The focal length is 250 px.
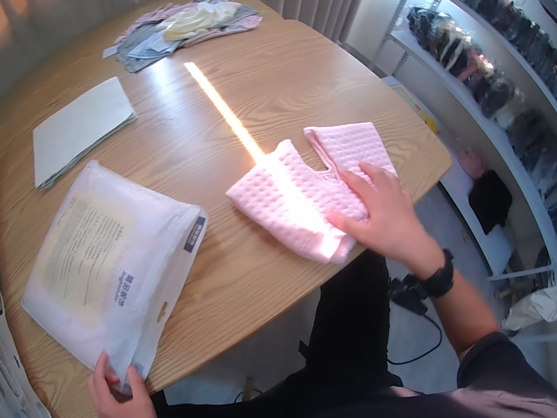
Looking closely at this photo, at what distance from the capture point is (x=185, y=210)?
1.017 feet

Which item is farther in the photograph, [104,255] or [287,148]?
[287,148]

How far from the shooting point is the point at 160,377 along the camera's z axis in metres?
0.250

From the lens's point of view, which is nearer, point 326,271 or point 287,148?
point 326,271

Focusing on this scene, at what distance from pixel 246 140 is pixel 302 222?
0.550 ft

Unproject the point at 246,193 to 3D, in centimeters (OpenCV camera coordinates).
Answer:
(-4.2, -2.0, 32.9)

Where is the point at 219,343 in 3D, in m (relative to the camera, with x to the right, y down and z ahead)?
(-0.075, 0.172, 0.281)

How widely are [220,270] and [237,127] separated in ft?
0.770

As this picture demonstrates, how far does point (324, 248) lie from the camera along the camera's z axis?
0.315m

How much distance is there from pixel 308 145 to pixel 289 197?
114 mm

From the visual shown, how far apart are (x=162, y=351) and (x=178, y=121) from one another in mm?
363

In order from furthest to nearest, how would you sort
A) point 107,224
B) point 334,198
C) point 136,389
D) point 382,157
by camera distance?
point 382,157
point 334,198
point 107,224
point 136,389

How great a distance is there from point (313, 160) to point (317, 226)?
0.124 meters

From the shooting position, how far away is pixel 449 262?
270 mm

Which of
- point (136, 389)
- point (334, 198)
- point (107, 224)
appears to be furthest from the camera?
point (334, 198)

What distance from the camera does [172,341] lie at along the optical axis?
271mm

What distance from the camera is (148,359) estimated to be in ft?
0.822

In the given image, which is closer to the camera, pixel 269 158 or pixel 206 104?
pixel 269 158

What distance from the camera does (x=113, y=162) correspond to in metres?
0.348

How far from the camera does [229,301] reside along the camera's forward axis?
30.4 centimetres

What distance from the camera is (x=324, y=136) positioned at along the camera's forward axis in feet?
1.260

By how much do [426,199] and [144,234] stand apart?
137.9 cm

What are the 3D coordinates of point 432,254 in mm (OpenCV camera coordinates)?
(195, 53, 269)
